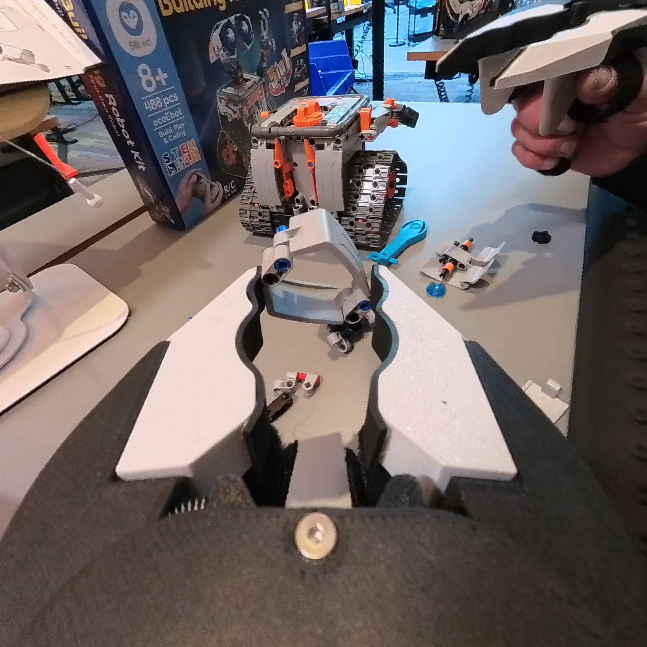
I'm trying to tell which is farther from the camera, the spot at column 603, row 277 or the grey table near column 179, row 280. The grey table near column 179, row 280
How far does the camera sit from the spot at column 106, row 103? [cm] 30.3 centimeters
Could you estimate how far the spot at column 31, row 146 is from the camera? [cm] 114.4 centimeters
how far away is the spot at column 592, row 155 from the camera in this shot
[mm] 271 millimeters
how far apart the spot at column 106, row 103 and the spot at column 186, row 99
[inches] 3.0 inches
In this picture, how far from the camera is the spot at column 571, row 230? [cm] 32.1 centimeters
